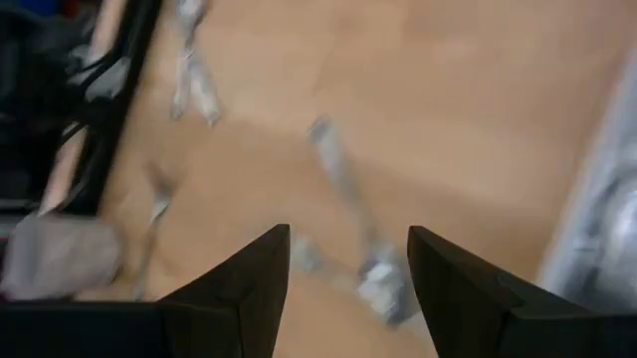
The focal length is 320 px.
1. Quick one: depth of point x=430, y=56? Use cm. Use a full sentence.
The camera is separated from point x=430, y=56 by 24.7 cm.
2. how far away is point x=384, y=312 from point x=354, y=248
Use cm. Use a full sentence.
The distance separating point x=354, y=248 and point x=384, y=312 is roughly 5.3 cm.
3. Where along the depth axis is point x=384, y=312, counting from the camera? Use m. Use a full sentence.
The range from the camera to point x=384, y=312 is 0.239 m.
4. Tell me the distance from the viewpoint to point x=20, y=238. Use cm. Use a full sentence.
Point x=20, y=238 lies at roughly 39.3 cm from the camera.
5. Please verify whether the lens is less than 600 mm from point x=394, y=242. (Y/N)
Y
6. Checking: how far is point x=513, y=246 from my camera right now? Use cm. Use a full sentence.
The camera sees point x=513, y=246 at a depth of 20.4 cm.
